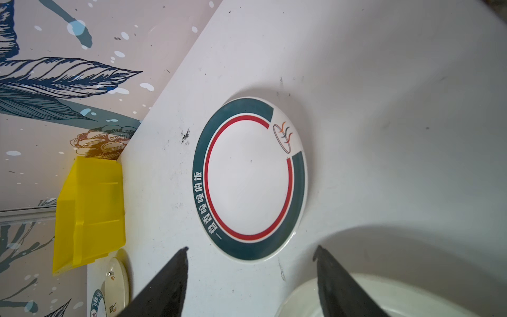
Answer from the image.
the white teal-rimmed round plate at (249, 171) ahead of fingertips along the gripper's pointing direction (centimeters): 13.3
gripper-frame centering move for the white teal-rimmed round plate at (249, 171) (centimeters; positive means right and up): -0.2, -3.0
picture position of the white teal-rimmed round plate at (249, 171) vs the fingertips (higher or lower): higher
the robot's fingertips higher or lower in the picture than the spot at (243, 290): higher
